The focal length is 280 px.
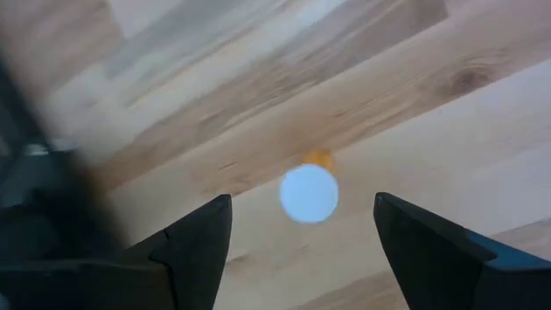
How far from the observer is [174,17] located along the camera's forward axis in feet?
0.604

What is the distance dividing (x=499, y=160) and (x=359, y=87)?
0.299 feet

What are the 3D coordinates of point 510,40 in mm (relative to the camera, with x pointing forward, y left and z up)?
(151, -126, 62)

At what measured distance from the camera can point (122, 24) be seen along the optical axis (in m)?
0.192

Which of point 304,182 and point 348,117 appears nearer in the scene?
point 304,182

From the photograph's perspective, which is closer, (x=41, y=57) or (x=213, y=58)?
(x=213, y=58)

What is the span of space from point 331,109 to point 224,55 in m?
0.077

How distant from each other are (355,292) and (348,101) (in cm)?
13.2

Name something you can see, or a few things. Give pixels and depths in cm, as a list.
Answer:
- small orange medicine bottle (309, 194): 12.7 cm

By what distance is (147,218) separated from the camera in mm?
218

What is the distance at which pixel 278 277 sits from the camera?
0.206 metres

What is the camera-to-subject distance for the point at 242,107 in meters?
0.187

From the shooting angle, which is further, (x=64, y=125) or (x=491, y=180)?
(x=64, y=125)

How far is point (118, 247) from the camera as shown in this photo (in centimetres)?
22.0

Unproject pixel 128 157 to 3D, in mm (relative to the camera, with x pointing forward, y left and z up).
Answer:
(211, 110, -2)

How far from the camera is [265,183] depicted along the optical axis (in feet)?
0.635

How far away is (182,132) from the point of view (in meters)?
0.199

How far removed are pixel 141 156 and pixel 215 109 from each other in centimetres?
7.0
